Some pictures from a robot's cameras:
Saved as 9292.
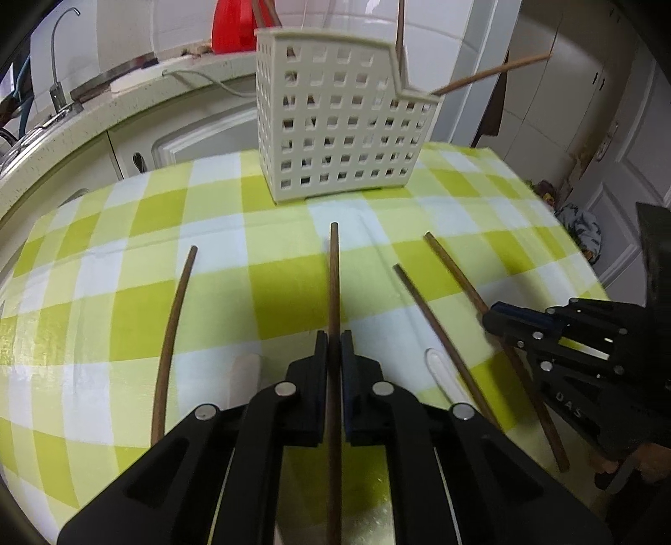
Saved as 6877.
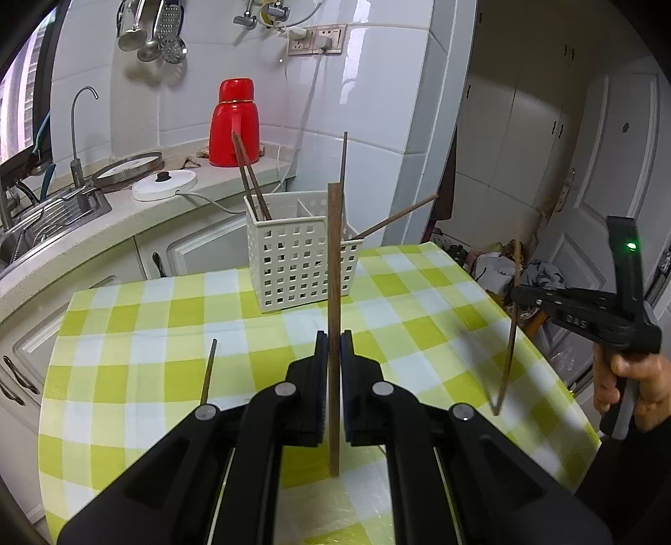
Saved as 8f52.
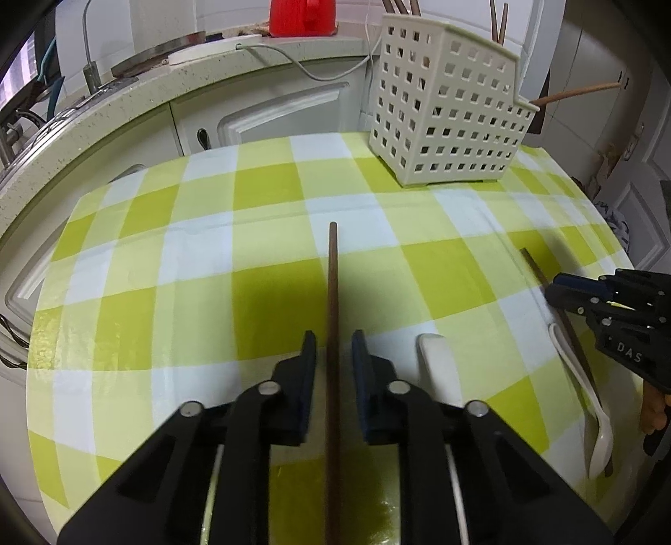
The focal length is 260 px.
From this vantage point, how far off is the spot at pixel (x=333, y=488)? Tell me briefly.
The depth is 9.2 cm.
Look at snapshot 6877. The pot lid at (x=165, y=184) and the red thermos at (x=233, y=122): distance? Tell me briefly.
Best guess: 21.6 cm.
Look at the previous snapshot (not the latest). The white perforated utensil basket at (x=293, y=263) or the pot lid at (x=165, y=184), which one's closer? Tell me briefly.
The white perforated utensil basket.
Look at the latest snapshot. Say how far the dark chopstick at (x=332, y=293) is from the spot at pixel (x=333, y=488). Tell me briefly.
Looks like 10.8 cm.
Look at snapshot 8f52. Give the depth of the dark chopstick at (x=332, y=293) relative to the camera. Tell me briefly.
15.1 cm.
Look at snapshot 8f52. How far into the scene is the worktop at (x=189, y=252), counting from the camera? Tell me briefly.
Close to 16.1 cm.
